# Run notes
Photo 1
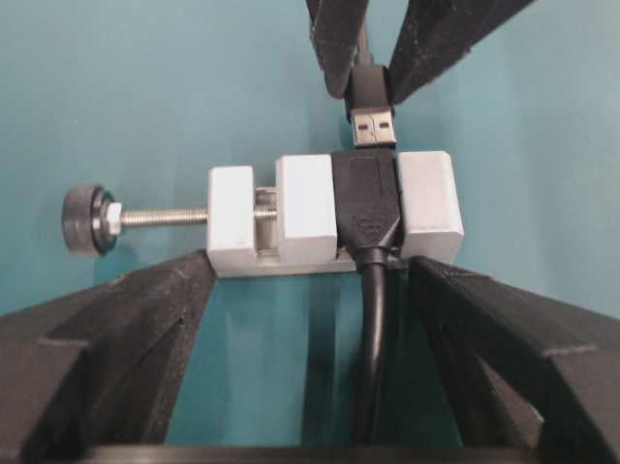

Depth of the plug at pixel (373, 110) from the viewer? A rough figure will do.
The range from the camera to the plug at pixel (373, 110) is 17 centimetres.
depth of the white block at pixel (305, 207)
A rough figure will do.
The white block at pixel (305, 207) has a depth from the camera of 16 centimetres.
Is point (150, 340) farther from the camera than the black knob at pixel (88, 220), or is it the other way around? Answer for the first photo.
Of point (150, 340) and the black knob at pixel (88, 220), the one sitting further away is the black knob at pixel (88, 220).
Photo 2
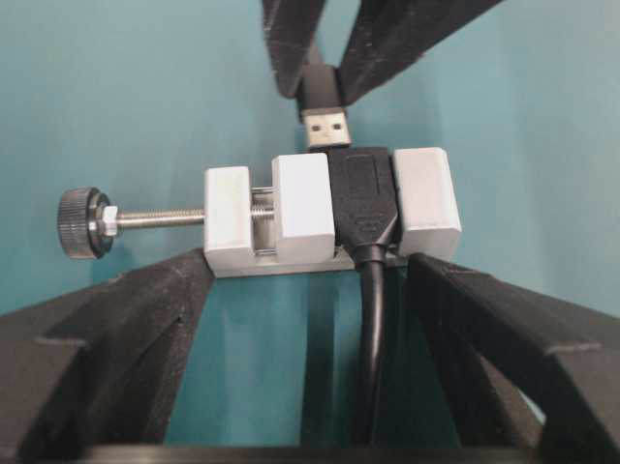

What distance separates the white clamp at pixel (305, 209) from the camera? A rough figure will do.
The camera sees the white clamp at pixel (305, 209) at a depth of 16 centimetres.
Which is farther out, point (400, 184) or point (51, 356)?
Depth comparison of point (400, 184) and point (51, 356): the farther is point (400, 184).
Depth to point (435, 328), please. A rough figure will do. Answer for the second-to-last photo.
The estimated depth of point (435, 328) from the camera is 15 centimetres.
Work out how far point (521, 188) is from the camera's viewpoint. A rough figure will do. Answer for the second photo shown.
The range from the camera to point (521, 188) is 19 centimetres.
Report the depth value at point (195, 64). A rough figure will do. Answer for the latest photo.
Point (195, 64) is at a depth of 21 centimetres.
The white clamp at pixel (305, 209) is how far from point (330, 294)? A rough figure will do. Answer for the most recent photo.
Measured point to point, point (330, 294) and the white clamp at pixel (305, 209) are 3 centimetres apart.
